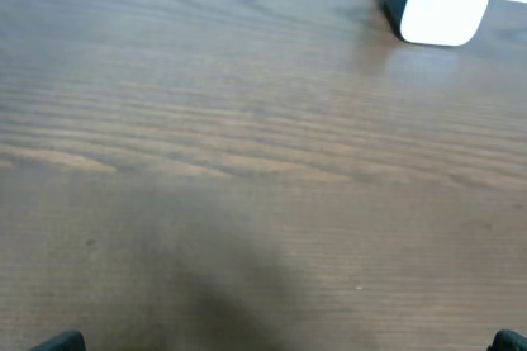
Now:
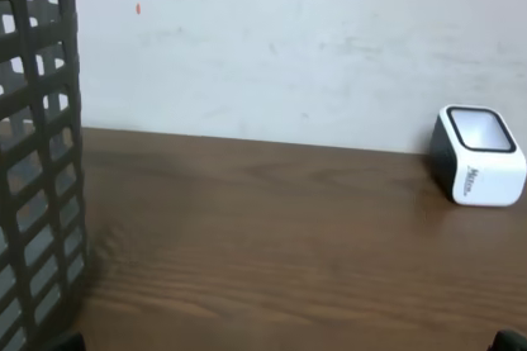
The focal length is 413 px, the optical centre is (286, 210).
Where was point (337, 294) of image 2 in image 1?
[260, 142]
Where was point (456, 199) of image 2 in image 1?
[404, 34]
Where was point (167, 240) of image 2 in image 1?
[47, 75]
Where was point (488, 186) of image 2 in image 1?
[441, 19]
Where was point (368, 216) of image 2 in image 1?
[302, 50]
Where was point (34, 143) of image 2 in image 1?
out of view
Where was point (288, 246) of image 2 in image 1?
[203, 85]
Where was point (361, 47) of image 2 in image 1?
out of view
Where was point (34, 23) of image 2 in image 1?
out of view
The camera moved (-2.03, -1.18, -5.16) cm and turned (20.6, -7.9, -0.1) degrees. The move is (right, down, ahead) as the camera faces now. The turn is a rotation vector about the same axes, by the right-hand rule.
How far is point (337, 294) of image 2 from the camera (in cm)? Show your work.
Same point in image 1: (260, 142)
Lens distortion: small
Without the rotation = (260, 142) rotated by (-20.6, 7.9, 0.1) degrees = (318, 292)
Parallax in x = 318 − 337 = -19 px
Pixels from centre = 318 − 286 = 32 px
Depth = (focal length × move right − pixels from centre × move ahead) ÷ parallax = (413 × (-2.03) − 32 × (-5.16)) ÷ (-19) = (-838.39 − (-165.12)) ÷ (-19) = -673.27 ÷ (-19) = 35.4 cm
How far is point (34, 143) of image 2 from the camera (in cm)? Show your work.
Same point in image 1: out of view, so can't triangulate
Estimated depth ≈ 21.1 cm
